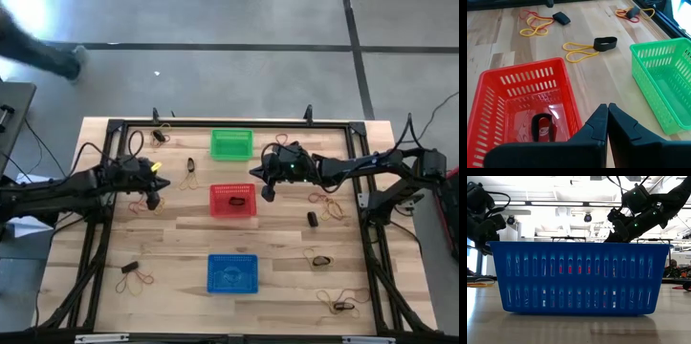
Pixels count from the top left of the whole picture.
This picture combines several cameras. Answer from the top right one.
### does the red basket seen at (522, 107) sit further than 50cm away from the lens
No

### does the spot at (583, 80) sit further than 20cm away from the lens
Yes

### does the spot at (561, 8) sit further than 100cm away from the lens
No

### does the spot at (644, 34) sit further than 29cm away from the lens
Yes

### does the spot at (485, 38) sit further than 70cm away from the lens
No

